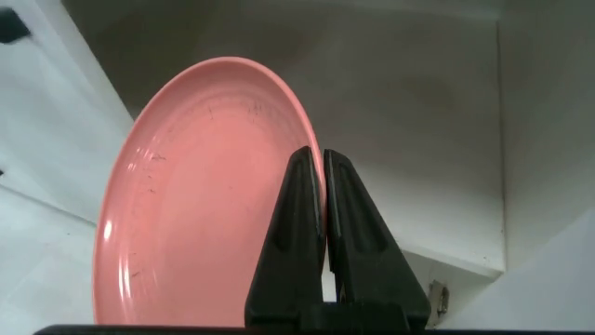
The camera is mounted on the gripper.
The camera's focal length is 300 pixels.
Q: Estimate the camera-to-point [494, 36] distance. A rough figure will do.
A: 54 centimetres.
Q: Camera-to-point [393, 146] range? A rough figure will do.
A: 39 centimetres.
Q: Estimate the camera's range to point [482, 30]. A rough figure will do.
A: 56 centimetres.
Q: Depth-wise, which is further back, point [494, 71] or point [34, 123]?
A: Point [494, 71].
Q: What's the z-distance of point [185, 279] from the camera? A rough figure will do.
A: 17 centimetres.
